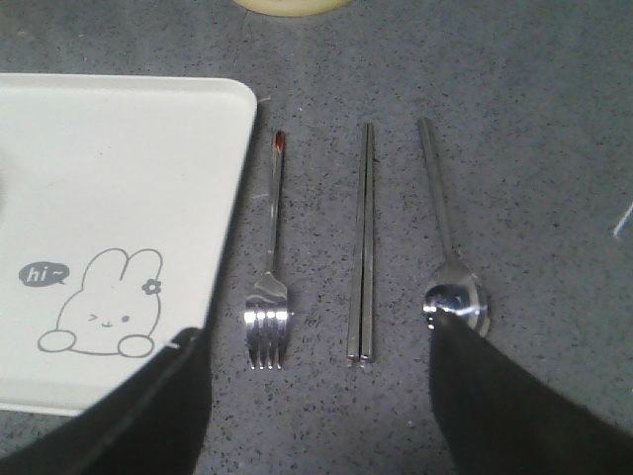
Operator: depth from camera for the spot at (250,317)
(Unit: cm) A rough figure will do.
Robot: 28 cm.
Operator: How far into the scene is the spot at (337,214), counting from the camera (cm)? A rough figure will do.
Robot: 33 cm.
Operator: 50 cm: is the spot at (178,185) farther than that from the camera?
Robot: No.
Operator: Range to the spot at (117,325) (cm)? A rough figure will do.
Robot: 29 cm.
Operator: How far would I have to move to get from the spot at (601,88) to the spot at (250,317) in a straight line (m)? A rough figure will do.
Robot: 0.32 m.
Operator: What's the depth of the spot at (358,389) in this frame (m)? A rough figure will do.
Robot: 0.26 m.
